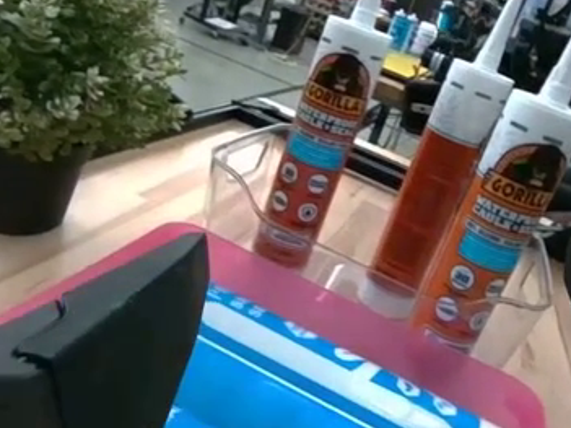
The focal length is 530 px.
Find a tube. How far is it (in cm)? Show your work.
Location: (353, 44)
Edge pixels: (304, 85), (367, 106)
Span in the image = √((367 - 304)² + (106 - 85)²) = 66 px
Real span ≈ 4.9 cm
Distance from the camera = focal length × real span / span in the image = 530 × 4.9 / 66 = 39.3 cm
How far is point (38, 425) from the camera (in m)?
0.057
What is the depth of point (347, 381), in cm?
29.4
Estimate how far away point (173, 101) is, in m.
0.374
